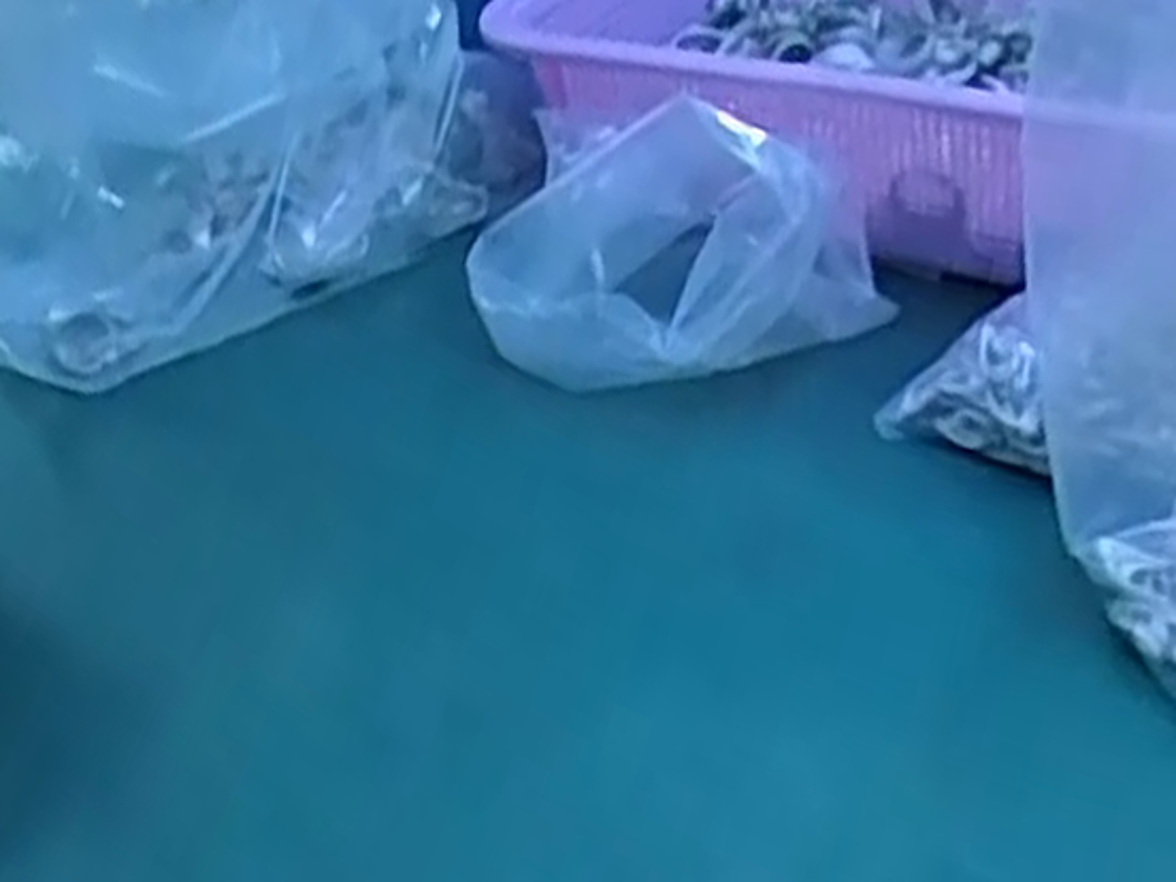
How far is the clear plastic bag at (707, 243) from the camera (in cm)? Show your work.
Endpoints: (472, 303), (895, 303)
Physical size ≈ 13.6 cm
Apparent size = 895 − 472 = 423 px
Focal length ≈ 1630 px
Distance = focal length × physical size / apparent size = 1630 × 13.6 / 423 = 52.4 cm
